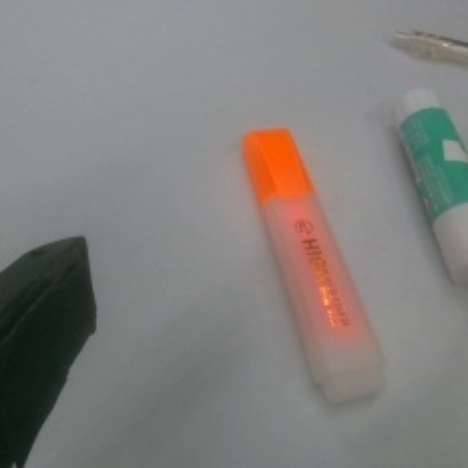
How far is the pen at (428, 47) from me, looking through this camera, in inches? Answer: 10.6 in
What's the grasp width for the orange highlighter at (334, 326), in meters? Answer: 0.025 m
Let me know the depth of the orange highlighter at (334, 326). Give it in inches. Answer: 6.0 in
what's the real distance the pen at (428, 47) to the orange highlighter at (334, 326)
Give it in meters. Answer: 0.205 m
